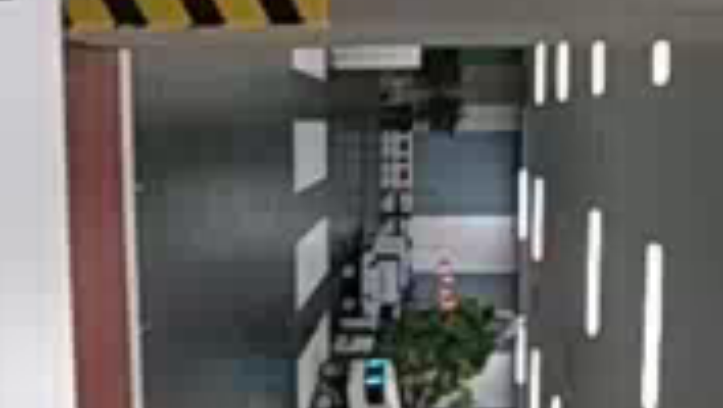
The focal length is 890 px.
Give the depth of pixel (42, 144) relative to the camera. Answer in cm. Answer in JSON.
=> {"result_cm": 55.0}
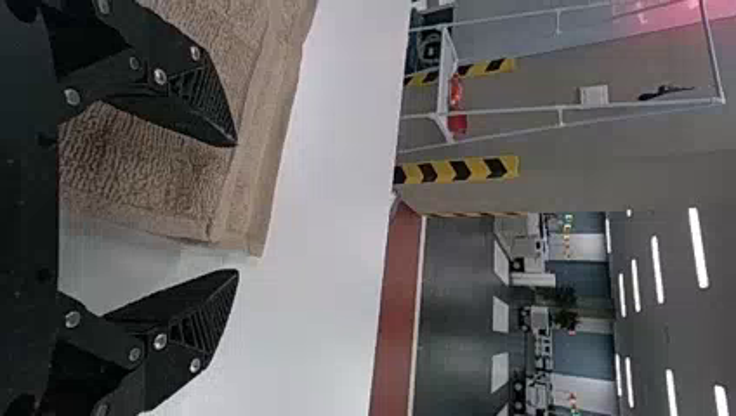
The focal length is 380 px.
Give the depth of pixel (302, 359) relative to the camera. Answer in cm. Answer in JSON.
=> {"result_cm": 27.3}
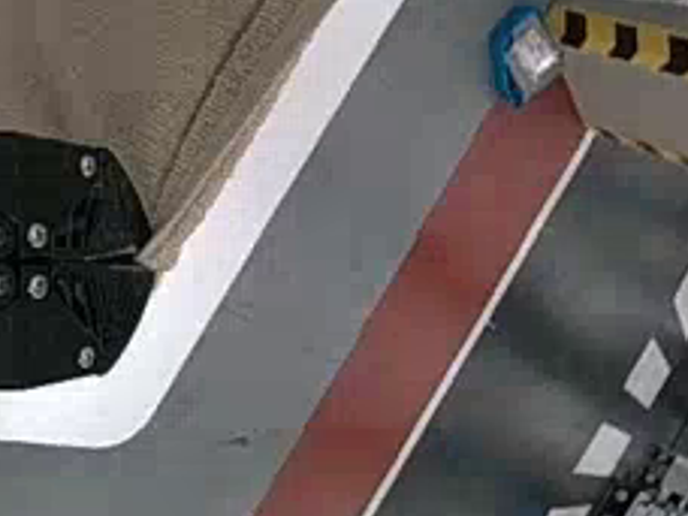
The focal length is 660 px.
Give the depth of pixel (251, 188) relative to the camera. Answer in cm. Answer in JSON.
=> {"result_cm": 54.7}
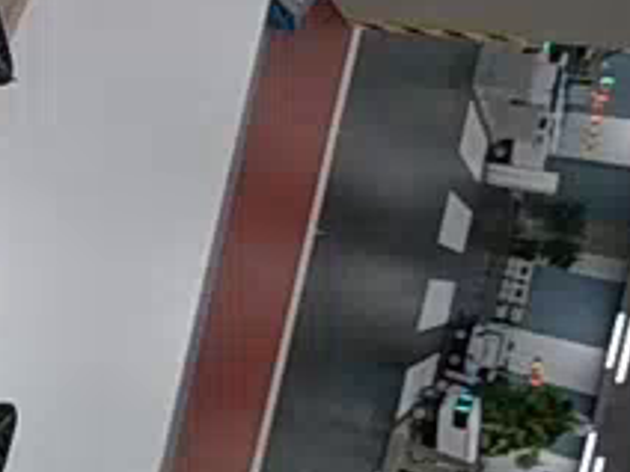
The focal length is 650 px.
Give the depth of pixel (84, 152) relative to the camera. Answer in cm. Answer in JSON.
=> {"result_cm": 42.9}
